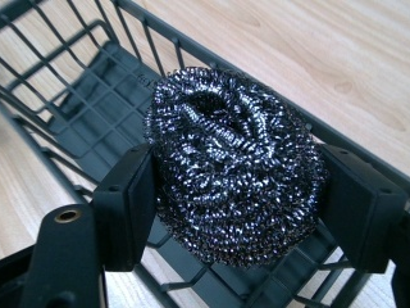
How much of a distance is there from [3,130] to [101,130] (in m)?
0.117

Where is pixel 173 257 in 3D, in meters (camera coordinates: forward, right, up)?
(0.179, -0.020, -0.066)

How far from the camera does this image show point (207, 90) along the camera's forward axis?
0.304 ft

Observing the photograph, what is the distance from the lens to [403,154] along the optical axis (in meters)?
0.204

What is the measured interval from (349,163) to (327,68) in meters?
0.192

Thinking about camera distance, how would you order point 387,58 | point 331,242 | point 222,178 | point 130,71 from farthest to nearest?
point 387,58
point 130,71
point 331,242
point 222,178

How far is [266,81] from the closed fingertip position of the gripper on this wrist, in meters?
0.157

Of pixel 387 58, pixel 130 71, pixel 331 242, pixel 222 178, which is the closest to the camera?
pixel 222 178

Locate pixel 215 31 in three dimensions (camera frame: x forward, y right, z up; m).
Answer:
(0.278, 0.011, 0.123)

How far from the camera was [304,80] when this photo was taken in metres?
0.242

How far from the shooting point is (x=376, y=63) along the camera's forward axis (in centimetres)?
24.0

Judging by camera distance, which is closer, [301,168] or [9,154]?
[301,168]

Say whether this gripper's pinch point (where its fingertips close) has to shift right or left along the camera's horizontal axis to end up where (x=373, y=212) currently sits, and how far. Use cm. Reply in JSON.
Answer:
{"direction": "right", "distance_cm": 2.9}

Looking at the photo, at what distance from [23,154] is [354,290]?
0.266 meters

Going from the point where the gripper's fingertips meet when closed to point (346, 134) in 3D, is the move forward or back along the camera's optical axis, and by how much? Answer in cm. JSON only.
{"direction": "forward", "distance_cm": 10.4}

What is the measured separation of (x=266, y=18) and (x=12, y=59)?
0.269 m

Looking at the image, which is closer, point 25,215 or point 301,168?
point 301,168

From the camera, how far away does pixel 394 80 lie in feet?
0.756

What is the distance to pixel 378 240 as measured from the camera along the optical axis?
0.226ft

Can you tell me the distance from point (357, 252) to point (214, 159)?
45 mm

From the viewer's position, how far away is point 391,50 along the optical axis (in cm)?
24.3

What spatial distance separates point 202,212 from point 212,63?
0.273 feet

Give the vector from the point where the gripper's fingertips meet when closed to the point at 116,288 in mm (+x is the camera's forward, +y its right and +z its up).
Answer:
(79, -73, -85)

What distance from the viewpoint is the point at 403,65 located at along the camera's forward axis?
23.6cm

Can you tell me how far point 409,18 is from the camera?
255 millimetres

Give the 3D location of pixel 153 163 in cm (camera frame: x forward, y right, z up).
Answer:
(9.0, -1.6, -0.3)

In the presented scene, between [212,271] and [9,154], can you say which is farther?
[9,154]
